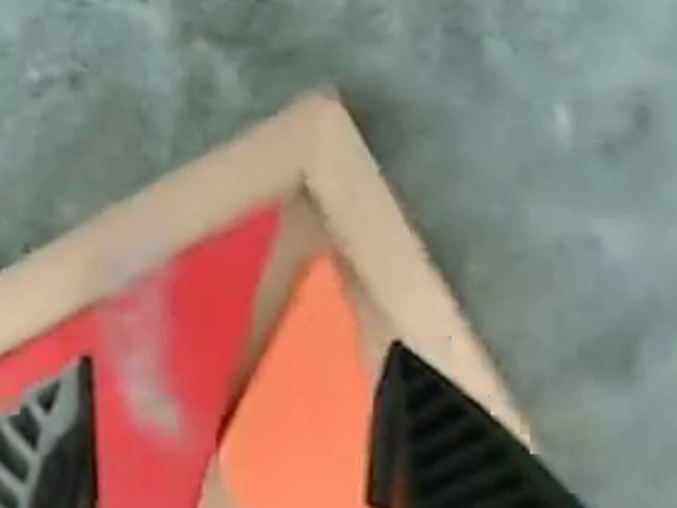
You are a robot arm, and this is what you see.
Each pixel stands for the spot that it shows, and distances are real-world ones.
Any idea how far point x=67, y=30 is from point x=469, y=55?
approximately 60 millimeters
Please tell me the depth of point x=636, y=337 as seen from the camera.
approximately 179 millimeters
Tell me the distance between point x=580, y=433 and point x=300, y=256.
approximately 54 millimeters
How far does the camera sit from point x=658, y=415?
approximately 181 millimeters
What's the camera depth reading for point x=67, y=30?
approximately 158 millimeters
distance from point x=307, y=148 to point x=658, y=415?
approximately 71 millimeters
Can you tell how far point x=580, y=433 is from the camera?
approximately 179 millimeters
